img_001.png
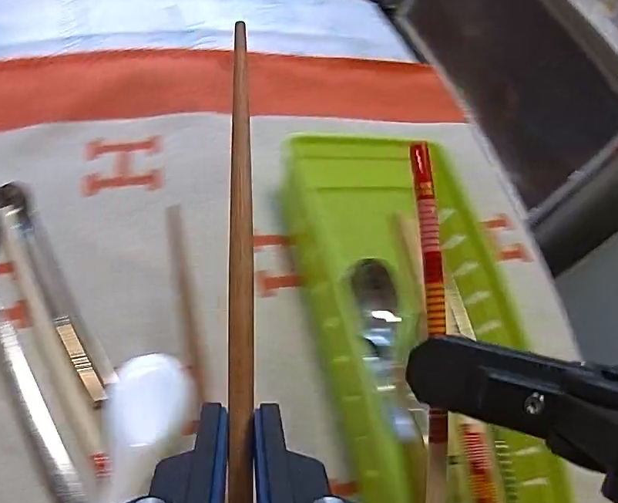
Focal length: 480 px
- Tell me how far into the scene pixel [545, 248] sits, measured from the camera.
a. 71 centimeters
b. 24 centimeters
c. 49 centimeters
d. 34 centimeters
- a
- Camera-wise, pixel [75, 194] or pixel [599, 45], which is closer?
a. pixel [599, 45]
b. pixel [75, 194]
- b
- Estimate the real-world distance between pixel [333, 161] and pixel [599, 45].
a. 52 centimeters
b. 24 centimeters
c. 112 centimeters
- a
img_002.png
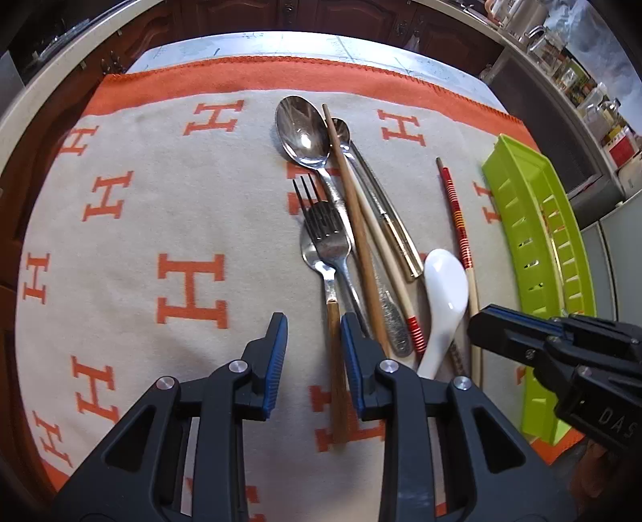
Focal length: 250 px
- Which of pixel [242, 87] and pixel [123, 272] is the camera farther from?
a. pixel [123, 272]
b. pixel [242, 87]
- b
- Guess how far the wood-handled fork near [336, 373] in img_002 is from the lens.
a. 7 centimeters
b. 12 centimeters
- b
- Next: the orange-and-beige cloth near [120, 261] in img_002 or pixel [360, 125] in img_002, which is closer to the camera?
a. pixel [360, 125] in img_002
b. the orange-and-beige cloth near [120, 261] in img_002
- b
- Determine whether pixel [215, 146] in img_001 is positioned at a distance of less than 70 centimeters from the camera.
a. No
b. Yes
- b
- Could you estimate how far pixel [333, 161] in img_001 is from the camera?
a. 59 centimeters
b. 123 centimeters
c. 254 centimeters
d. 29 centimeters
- d
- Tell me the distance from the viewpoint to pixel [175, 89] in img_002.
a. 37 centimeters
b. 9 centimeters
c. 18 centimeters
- c
